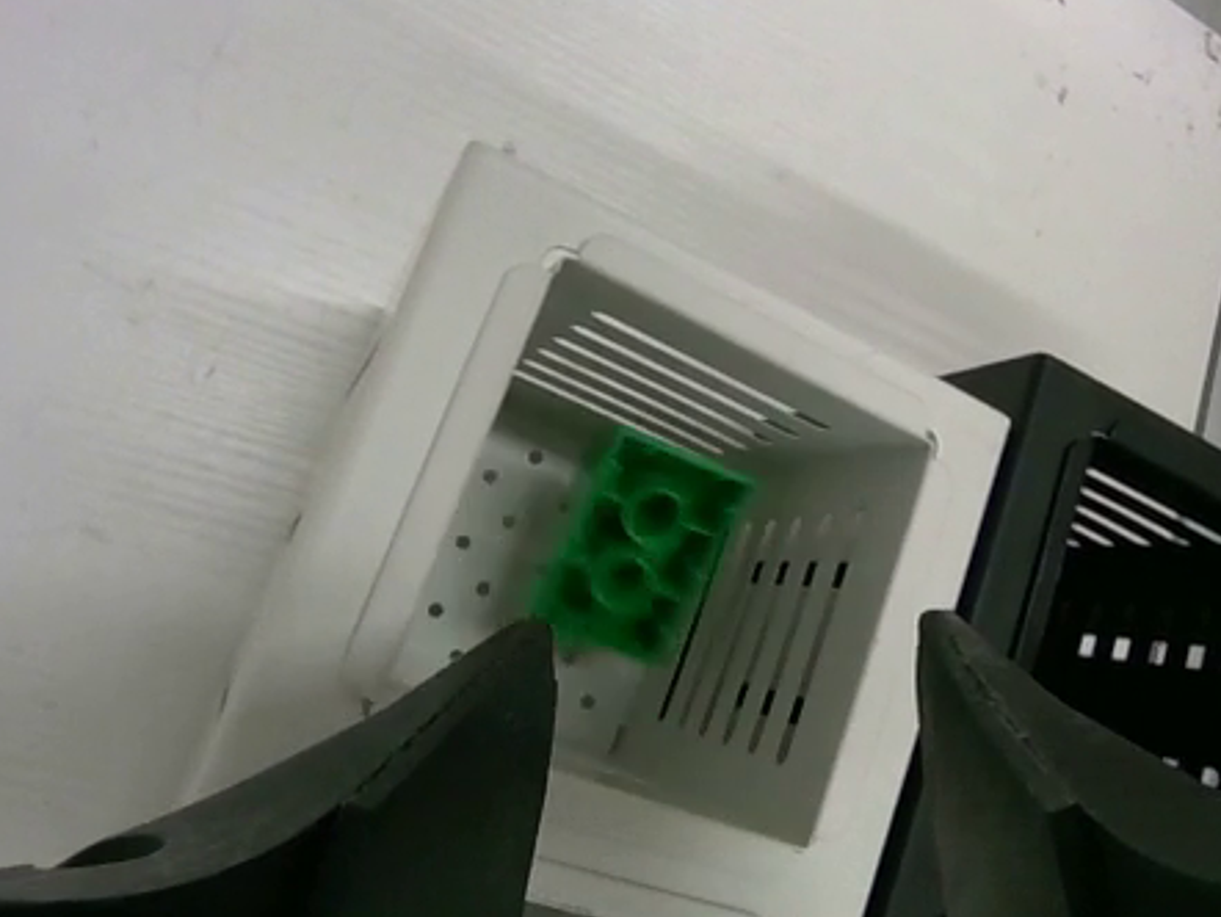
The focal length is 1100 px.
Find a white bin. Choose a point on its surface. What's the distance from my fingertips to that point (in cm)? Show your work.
Where the fingertips would meet: at (735, 640), depth ~ 14.9 cm
White bin: at (451, 506), depth ~ 16.0 cm
Forward = object depth - fingertip depth = 16.0 - 14.9 = 1.1 cm
Right of the fingertips ~ -4.2 cm
Down from the fingertips ~ -1.8 cm
Distance = sqrt(forward**2 + right**2 + down**2) = sqrt(1.1**2 + (-4.2)**2 + (-1.8)**2) = 4.7 cm
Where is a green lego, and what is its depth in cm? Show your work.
Position in the image: (636, 562)
Edges: (594, 645), (685, 452)
Apparent size = sqrt((685 - 594)**2 + (645 - 452)**2) = 213 px
Real size ~ 4.5 cm
Distance = focal length * real size / apparent size = 1100 * 4.5 / 213 = 23.2 cm
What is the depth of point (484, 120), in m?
0.293
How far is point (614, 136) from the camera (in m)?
0.310
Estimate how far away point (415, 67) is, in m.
0.285
